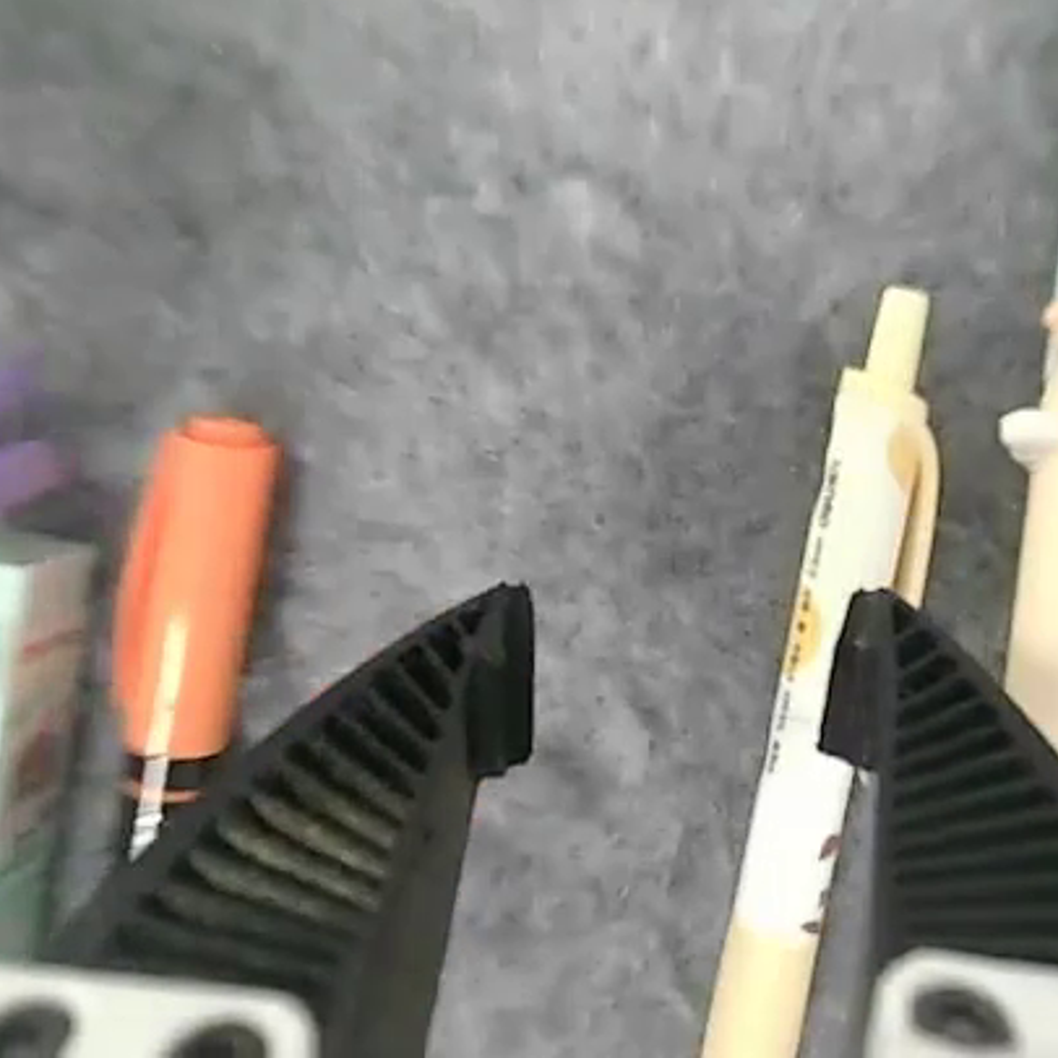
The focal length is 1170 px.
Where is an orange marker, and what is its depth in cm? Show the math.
Pixel: (199, 564)
Endpoints: (113, 624), (246, 649)
Span in pixels = sqrt((246 - 113)^2 + (649 - 624)^2) = 135 px
True span: about 1.7 cm
Depth = focal length * true span / span in pixels = 1170 * 1.7 / 135 = 14.7 cm
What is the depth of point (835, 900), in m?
0.148
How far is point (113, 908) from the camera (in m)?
0.081
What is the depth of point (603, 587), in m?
0.147
